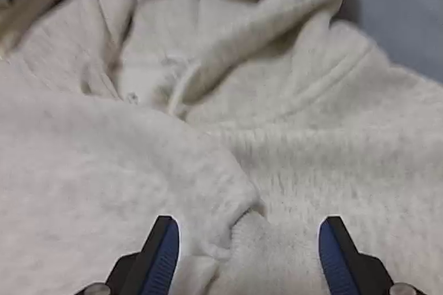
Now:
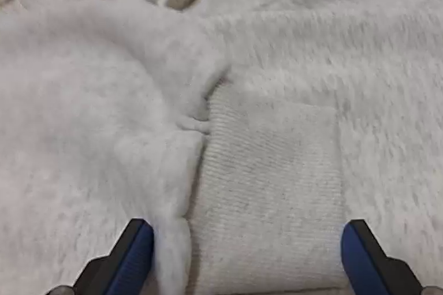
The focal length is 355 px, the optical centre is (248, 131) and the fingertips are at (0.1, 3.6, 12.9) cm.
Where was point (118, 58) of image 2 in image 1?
[139, 168]
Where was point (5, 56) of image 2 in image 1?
[17, 132]
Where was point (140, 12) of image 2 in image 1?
[171, 129]
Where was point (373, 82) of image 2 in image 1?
[396, 227]
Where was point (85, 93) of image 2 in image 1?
[104, 211]
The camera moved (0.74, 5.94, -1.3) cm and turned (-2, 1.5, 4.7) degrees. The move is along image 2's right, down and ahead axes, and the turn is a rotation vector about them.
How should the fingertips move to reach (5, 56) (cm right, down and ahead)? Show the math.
In image 1: (17, 132)
Lens distortion: too large to triangulate
Estimated depth ≈ 18.6 cm
Right of the camera ≈ -15.7 cm
Down from the camera ≈ -4.9 cm
From the fingertips = (right, down, depth) − fingertips = (-15.7, -4.9, 18.6) − (0.1, 3.6, 12.9) = (-15.8, -8.5, 5.7) cm
Would the fingertips close on that exact spot? no
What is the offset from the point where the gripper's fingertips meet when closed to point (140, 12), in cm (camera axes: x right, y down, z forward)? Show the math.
In image 1: (171, 129)
Lens distortion: too large to triangulate
Estimated depth ≈ 16.4 cm
Right of the camera ≈ -5.4 cm
Down from the camera ≈ -6.0 cm
From the fingertips = (right, down, depth) − fingertips = (-5.4, -6.0, 16.4) − (0.1, 3.6, 12.9) = (-5.5, -9.6, 3.5) cm
Would the fingertips close on that exact spot? no
